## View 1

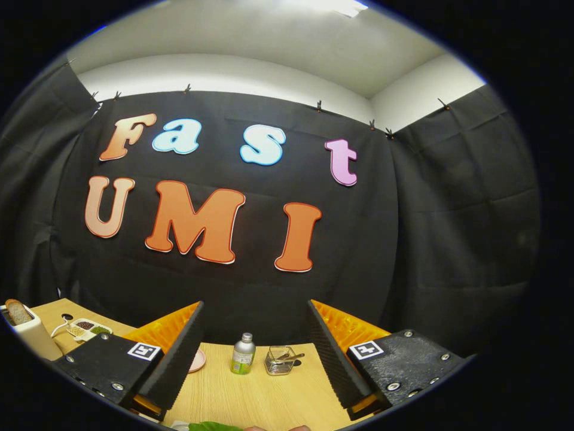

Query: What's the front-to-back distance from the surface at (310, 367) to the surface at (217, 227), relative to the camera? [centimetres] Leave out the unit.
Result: 23.9
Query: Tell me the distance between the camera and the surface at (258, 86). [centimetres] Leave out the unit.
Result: 136.2
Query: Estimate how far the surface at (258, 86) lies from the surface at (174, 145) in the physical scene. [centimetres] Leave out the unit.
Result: 118.1
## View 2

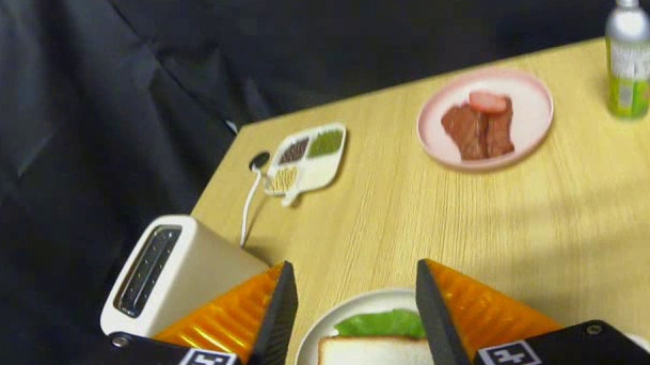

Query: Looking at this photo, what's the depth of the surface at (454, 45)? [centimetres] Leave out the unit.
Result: 59.4
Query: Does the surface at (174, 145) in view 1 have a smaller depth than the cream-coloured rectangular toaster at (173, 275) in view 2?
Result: No.
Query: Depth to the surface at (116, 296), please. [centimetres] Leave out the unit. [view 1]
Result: 52.6
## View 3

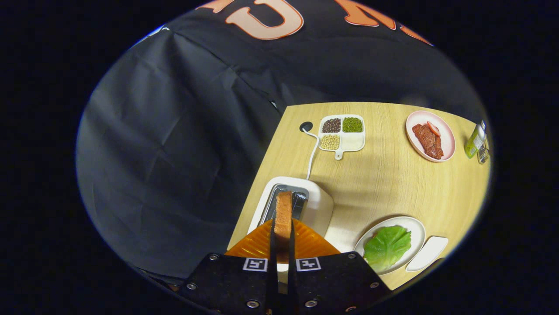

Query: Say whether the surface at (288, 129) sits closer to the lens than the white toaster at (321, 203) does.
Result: No.
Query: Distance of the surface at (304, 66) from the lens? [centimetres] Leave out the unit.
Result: 51.7
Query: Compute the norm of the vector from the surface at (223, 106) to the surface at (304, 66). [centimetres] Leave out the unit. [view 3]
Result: 50.7
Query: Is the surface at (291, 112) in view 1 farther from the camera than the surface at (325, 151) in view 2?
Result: Yes.
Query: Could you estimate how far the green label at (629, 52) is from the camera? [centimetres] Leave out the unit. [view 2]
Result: 23.9
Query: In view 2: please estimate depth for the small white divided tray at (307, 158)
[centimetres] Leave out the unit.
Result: 62.4
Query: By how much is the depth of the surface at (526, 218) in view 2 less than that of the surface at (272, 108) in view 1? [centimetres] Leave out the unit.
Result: 51.8
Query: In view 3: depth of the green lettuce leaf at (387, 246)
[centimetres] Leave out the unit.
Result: 20.6
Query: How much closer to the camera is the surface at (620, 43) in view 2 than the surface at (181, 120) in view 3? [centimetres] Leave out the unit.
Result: 32.9
